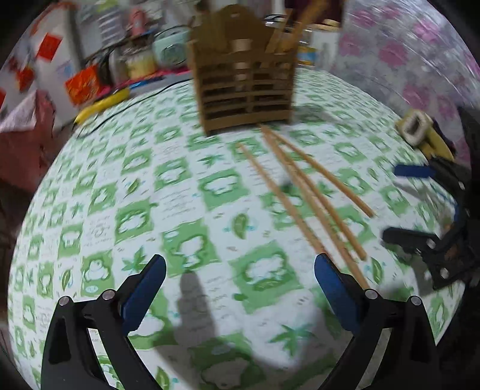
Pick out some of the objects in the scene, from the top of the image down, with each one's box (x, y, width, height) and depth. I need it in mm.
1. brown wooden utensil holder: [188, 21, 110, 115]; 204 mm
2. wooden chopstick: [260, 125, 108, 136]; 134 mm
3. wooden chopstick: [262, 126, 107, 163]; 194 mm
4. wooden chopstick: [272, 132, 103, 86]; 197 mm

